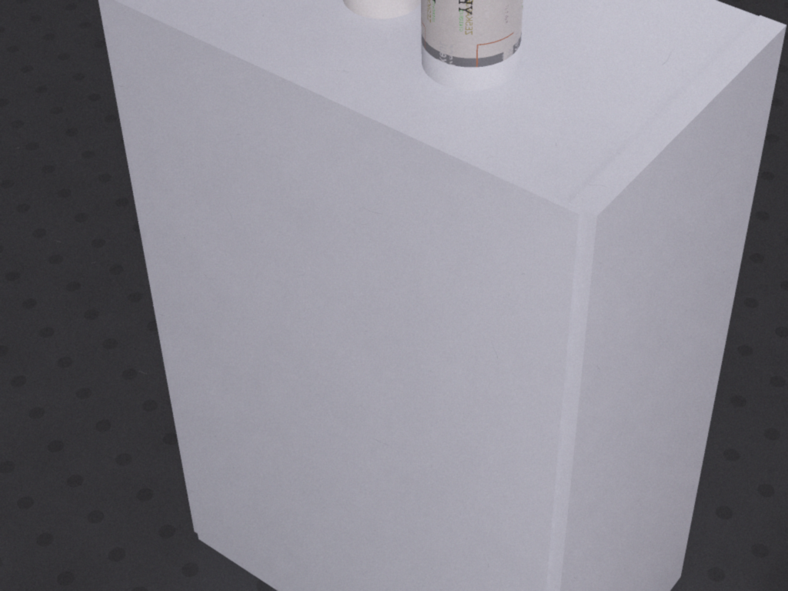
> What margin of depth does the surface at (285,507) have over the surface at (292,298)?
a) 17.0 centimetres b) 34.4 centimetres c) 8.4 centimetres
a
> Determine whether the surface at (126,16) is positioned at a distance of less than 200 centimetres from the camera.
a) Yes b) No
a
> Does the surface at (393,238) fall at a range of less than 200 centimetres from the camera?
a) Yes b) No
a
> The surface at (263,553) is how far from the camera?
a) 81.4 centimetres b) 117.7 centimetres
b
> Which is closer to where the photo was taken from, the surface at (35,298) or the surface at (275,466)?
a) the surface at (35,298) b) the surface at (275,466)
b
